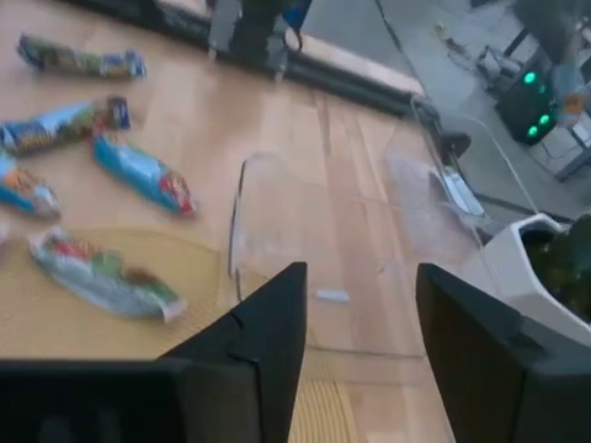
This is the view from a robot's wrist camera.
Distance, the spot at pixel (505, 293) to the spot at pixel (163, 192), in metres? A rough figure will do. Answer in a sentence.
The Euclidean distance from the spot at pixel (505, 293) to the spot at pixel (163, 192) measures 0.35 m.

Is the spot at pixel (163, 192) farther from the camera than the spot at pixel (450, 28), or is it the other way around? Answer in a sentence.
In this photo, of the spot at pixel (163, 192) and the spot at pixel (450, 28), the more distant one is the spot at pixel (450, 28).

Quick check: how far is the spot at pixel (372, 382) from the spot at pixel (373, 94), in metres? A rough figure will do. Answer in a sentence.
A straight line from the spot at pixel (372, 382) to the spot at pixel (373, 94) would be 0.52 m long.

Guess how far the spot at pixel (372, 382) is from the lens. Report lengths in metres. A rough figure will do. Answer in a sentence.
From where the picture was taken, the spot at pixel (372, 382) is about 0.37 m away.

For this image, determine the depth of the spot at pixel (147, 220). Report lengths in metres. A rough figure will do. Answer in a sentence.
From the lens, the spot at pixel (147, 220) is about 0.39 m away.

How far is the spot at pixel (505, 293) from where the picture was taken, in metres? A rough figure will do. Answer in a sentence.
Seen from the camera, the spot at pixel (505, 293) lies at a depth of 0.36 m.

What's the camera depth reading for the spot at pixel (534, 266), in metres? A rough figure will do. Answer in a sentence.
The spot at pixel (534, 266) lies at roughly 0.37 m from the camera.

